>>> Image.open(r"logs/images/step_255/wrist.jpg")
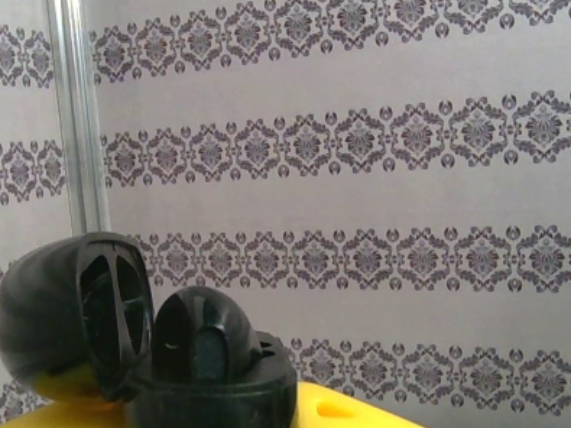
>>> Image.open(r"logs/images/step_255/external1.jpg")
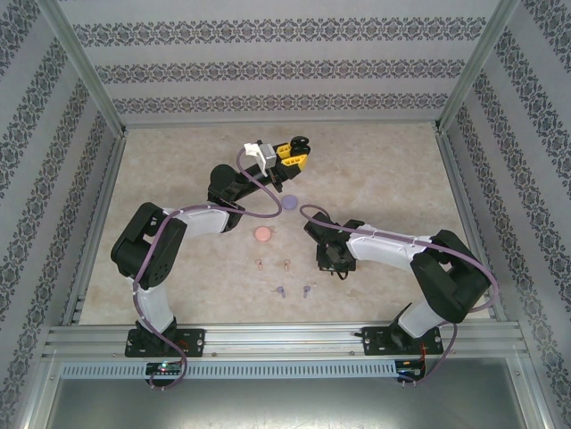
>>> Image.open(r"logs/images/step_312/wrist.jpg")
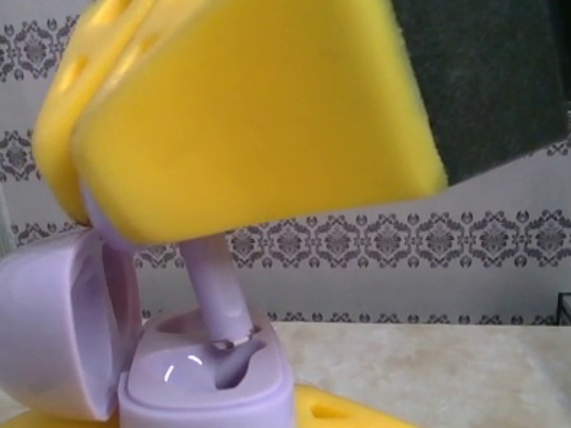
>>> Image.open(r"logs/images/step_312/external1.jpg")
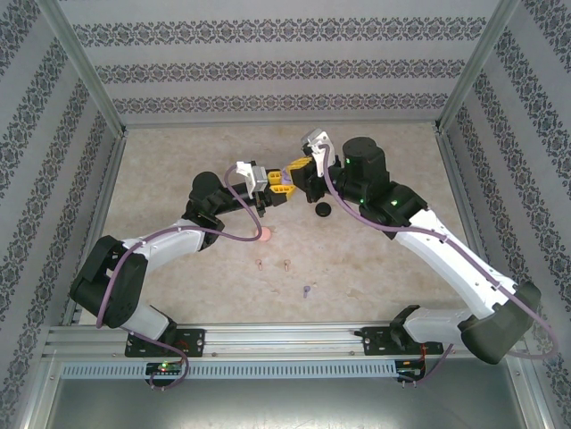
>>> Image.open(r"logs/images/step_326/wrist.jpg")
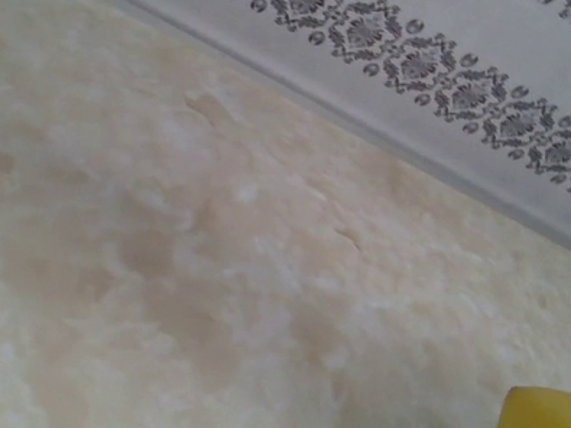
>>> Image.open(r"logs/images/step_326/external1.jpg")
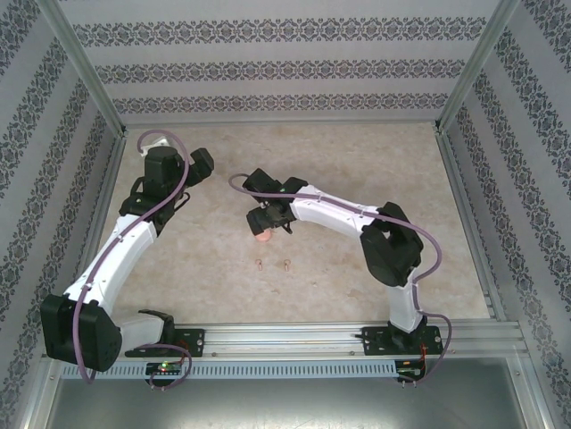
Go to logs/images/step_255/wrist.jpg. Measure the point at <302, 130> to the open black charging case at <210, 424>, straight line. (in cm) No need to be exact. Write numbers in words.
Sixty centimetres.

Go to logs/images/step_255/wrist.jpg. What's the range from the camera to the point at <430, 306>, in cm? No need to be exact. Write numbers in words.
Sixty-five centimetres.

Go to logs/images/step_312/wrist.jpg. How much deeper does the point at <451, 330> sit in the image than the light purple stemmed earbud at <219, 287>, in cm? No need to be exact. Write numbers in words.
Fifty-eight centimetres.

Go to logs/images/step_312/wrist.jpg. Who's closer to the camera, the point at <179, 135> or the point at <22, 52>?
The point at <179, 135>.

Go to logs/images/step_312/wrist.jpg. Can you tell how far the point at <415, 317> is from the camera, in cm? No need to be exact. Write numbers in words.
Seventy-four centimetres.

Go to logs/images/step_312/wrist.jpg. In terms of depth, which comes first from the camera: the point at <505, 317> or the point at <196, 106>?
The point at <196, 106>.

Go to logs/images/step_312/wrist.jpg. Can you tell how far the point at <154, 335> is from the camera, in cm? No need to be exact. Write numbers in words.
Seven centimetres.

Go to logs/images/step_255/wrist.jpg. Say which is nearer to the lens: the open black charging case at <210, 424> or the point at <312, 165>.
The open black charging case at <210, 424>.

